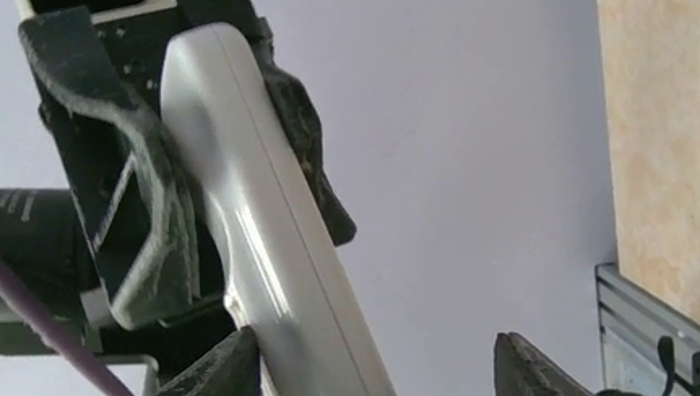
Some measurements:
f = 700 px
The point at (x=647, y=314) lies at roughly 644 millimetres from the camera.
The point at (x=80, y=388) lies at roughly 730 millimetres from the camera.
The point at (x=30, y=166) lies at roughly 686 millimetres from the camera.
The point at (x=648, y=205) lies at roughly 610 millimetres from the camera.
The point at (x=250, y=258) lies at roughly 140 millimetres from the camera.
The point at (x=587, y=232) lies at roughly 744 millimetres from the camera.
